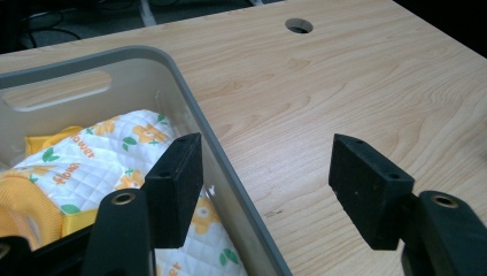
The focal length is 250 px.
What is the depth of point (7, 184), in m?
0.172
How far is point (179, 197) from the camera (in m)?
0.073
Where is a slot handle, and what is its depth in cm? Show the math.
Position in the image: (56, 89)
Edges: (55, 79), (60, 103)
Size in pixels = sqrt((60 - 55)**2 + (103 - 79)**2) = 25 px
Actual size ~ 2.3 cm
Distance = focal length * actual size / size in pixels = 250 * 2.3 / 25 = 23.0 cm
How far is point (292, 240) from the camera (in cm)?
22.7
